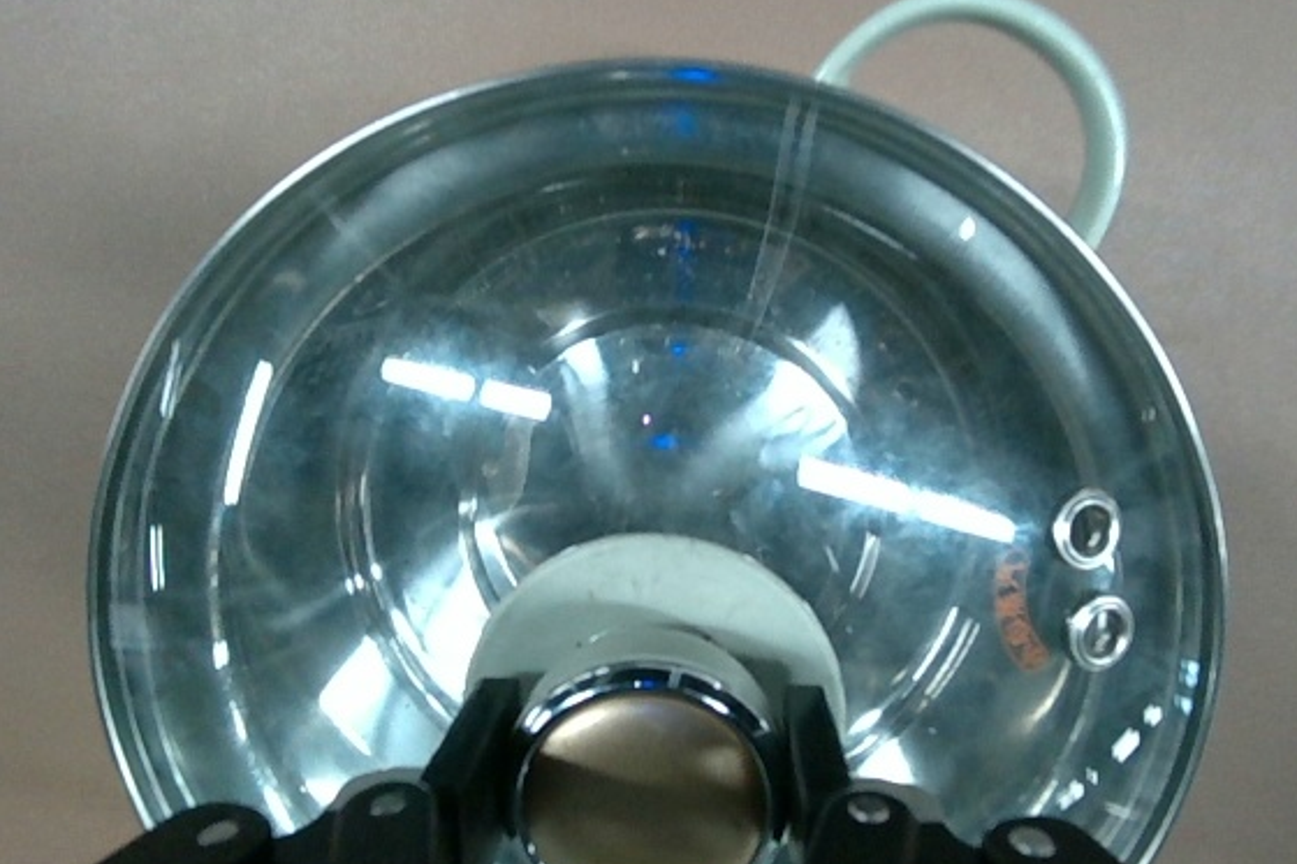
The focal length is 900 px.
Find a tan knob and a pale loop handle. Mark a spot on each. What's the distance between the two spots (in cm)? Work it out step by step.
Tan knob: at (642, 791), depth ≈ 13.2 cm
Pale loop handle: at (1068, 47), depth ≈ 29.5 cm
Offset in the image plane ≈ 22.0 cm
Depth offset = 29.5 − 13.2 = 16.3 cm
Distance = √(offset in the image plane² + depth offset²) = √(22.0² + 16.3²) = 27.4 cm
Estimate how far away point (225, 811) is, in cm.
10.9
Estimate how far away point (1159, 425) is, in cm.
18.9
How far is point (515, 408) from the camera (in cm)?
21.8
